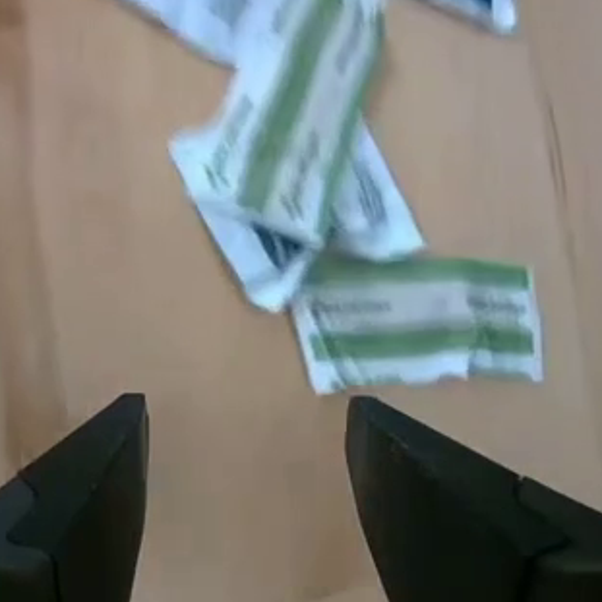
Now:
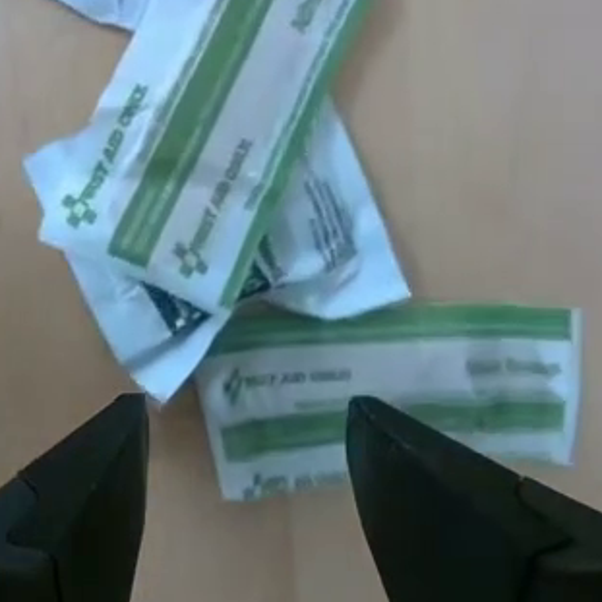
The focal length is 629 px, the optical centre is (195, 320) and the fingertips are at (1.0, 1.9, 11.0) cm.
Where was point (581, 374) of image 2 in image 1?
[539, 313]
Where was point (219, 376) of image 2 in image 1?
[305, 301]
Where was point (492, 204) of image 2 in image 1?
[467, 191]
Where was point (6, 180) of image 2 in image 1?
[159, 161]
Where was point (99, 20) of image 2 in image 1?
[216, 60]
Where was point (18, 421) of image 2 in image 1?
[172, 325]
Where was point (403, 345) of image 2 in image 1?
[423, 285]
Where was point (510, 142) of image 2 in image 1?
[471, 151]
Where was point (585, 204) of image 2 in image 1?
[523, 194]
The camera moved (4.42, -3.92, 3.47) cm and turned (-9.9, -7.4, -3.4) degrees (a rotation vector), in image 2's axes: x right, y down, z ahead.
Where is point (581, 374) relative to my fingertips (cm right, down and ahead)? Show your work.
Match in image 1: (539, 313)
Lens distortion: small
With the camera's turn undone = (539, 313) rotated by (9.9, 7.4, 3.4) degrees = (663, 223)
Parallax in y = 223 - 374 = -151 px
Pixels from centre = 223 - 320 = -97 px
Depth = (focal length · move down - pixels from centre · move ahead) / parallax = (629 · (-3.92) - (-97) · 3.47) / (-151) = (-2465.68 - (-336.59)) / (-151) = -2129.09 / (-151) = 14.1 cm
Right of the camera = (x - centre x) · depth / focal length = (581 - 195) · 14.1 / 629 = 8.7 cm
Down from the camera = (y - centre y) · depth / focal length = (374 - 320) · 14.1 / 629 = 1.2 cm
Offset = (right, down, depth) - fingertips = (8.7, 1.2, 14.1) - (1.0, 1.9, 11.0) = (7.7, -0.7, 3.1) cm
Would closing now pinch that exact spot? no
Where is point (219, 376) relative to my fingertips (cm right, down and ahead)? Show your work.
Match in image 1: (305, 301)
Lens distortion: small
With the camera's turn undone = (305, 301) rotated by (9.9, 7.4, 3.4) degrees = (399, 198)
Parallax in x = 399 - 219 = 180 px
Pixels from centre = 399 - 195 = 204 px
Depth = (focal length · move right - pixels from centre · move ahead) / parallax = (629 · 4.42 - 204 · 3.47) / 180 = (2780.18 - 707.88) / 180 = 2072.3 / 180 = 11.5 cm
Right of the camera = (x - centre x) · depth / focal length = (219 - 195) · 11.5 / 629 = 0.4 cm
Down from the camera = (y - centre y) · depth / focal length = (376 - 320) · 11.5 / 629 = 1.0 cm
Offset = (right, down, depth) - fingertips = (0.4, 1.0, 11.5) - (1.0, 1.9, 11.0) = (-0.6, -0.9, 0.5) cm
Would closing now pinch that exact spot? maybe
